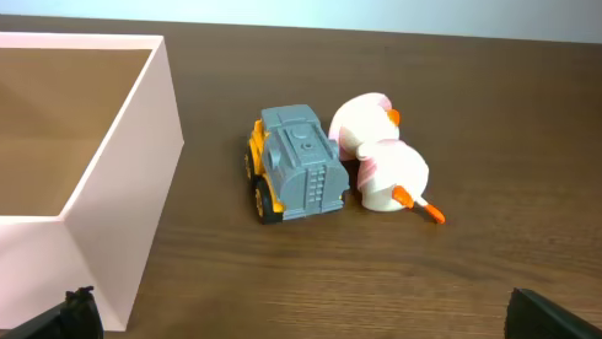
1. distance gripper fingertips→the truck at (294, 179)?
16.5cm
